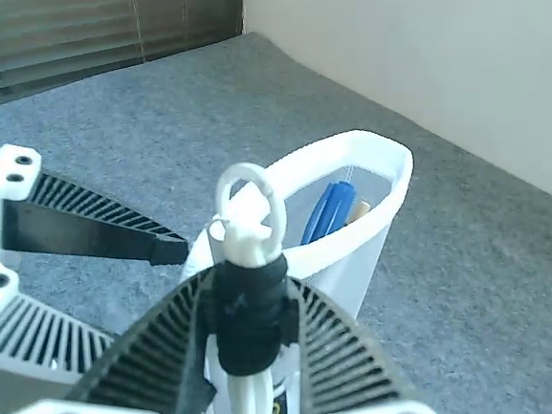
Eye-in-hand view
1. What's the depth to the spot at pixel (x=11, y=405) (meters)? Number only.
0.113
2. How far is the spot at pixel (x=193, y=84) from the spot at pixel (x=14, y=320) (meters)? Number only.
0.552
3. How far back from the lens is the spot at pixel (x=62, y=388) (meters)? Number only.
0.116
4. Looking at this photo, is the spot at pixel (x=113, y=204) or the spot at pixel (x=14, y=320) farther from where the picture was taken?
spot at pixel (x=113, y=204)
5. Is the spot at pixel (x=193, y=84) or the spot at pixel (x=488, y=122) the nearer one?
spot at pixel (x=488, y=122)
6. Depth of the spot at pixel (x=328, y=407) from the viewer (meters)? Number only.
0.077
